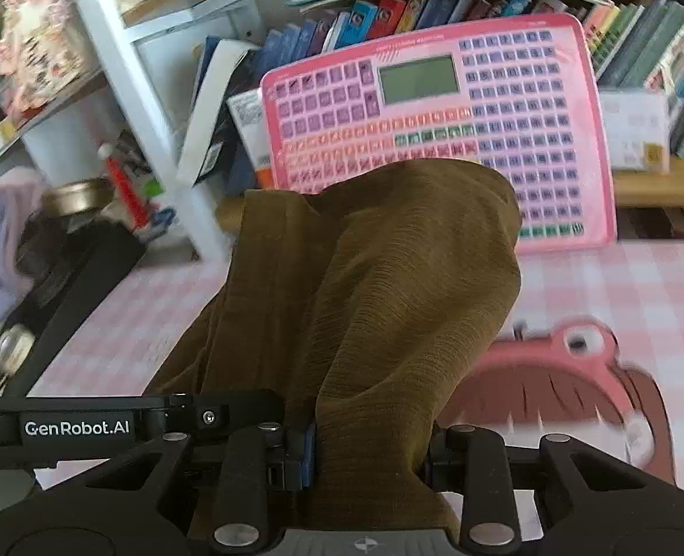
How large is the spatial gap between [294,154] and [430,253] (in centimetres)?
31.0

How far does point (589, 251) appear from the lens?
33.4cm

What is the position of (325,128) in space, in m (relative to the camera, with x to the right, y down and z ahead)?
(-0.017, -0.142, 0.395)

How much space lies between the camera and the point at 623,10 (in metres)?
0.283

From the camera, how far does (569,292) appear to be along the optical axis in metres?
0.307

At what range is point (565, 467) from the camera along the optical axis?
0.068 meters

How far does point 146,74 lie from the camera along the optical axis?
0.430 meters

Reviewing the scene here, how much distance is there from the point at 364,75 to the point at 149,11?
0.250 meters

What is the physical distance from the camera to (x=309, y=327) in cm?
14.1

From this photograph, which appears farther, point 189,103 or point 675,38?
point 189,103

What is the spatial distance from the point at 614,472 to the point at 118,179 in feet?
2.096

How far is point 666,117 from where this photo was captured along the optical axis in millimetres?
297

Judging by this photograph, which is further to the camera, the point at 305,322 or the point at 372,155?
the point at 372,155

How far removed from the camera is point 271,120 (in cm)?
41.3

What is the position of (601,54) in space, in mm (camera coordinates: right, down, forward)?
(241, -217, 316)

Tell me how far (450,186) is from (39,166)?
82.4cm

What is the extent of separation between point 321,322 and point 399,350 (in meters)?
0.031

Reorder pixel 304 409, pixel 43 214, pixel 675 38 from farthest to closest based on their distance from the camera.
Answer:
pixel 43 214 > pixel 675 38 > pixel 304 409

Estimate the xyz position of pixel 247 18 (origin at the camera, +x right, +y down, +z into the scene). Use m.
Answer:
(-0.155, -0.418, 0.594)

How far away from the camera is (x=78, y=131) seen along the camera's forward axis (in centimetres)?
74.2

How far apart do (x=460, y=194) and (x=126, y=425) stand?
0.438ft

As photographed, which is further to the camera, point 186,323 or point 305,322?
point 186,323

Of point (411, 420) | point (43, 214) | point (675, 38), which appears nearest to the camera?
point (411, 420)
